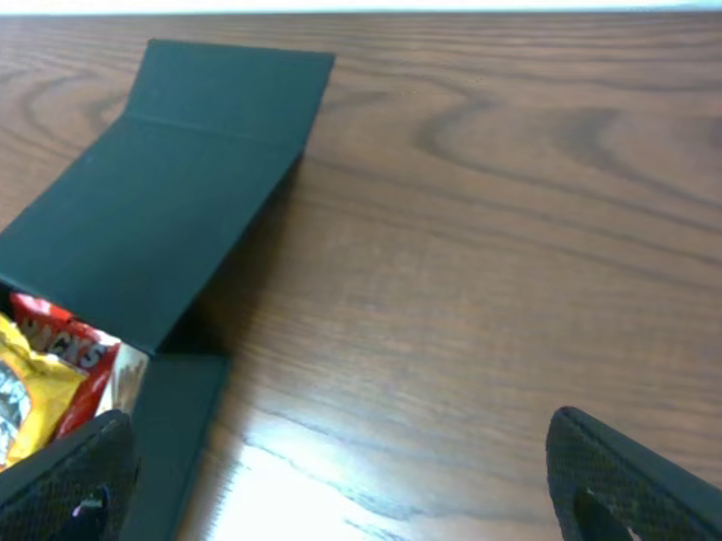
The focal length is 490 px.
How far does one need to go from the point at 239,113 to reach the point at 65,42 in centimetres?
26.3

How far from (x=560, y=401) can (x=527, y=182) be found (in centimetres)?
13.1

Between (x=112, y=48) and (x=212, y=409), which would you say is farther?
(x=112, y=48)

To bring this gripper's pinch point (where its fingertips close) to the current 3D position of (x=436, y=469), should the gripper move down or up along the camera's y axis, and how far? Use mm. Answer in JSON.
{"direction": "down", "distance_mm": 85}

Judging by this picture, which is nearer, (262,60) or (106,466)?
(106,466)

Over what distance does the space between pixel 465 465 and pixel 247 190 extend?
230 mm

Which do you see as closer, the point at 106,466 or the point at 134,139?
the point at 106,466

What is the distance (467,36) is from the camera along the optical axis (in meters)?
0.34

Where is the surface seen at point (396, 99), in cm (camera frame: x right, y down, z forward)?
(2.5, -12.1, 34.8)

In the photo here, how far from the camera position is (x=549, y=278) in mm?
292

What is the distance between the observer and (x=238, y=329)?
0.36m

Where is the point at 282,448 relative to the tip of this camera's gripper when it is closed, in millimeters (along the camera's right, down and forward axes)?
(-49, 87, 236)

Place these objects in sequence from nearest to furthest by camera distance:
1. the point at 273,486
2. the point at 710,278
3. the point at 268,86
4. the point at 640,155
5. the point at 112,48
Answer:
the point at 710,278 → the point at 640,155 → the point at 273,486 → the point at 268,86 → the point at 112,48

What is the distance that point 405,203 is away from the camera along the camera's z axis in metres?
0.33

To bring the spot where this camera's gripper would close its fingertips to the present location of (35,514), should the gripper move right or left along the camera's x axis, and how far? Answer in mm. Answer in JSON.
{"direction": "left", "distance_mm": 40}

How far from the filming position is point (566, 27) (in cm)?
31.5

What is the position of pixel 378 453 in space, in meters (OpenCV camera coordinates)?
(0.010, 0.115, 0.308)

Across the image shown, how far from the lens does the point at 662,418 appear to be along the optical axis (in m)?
0.26

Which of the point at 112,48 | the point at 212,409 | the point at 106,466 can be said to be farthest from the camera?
the point at 112,48

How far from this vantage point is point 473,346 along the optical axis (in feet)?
0.98

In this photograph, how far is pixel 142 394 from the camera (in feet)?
0.93

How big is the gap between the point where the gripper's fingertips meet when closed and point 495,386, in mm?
217

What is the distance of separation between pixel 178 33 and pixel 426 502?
0.44 meters

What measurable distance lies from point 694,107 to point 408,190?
0.17m

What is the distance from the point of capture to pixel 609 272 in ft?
0.93

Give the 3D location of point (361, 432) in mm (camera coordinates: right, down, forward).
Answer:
(0, 104, 314)

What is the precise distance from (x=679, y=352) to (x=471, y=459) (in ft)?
0.41
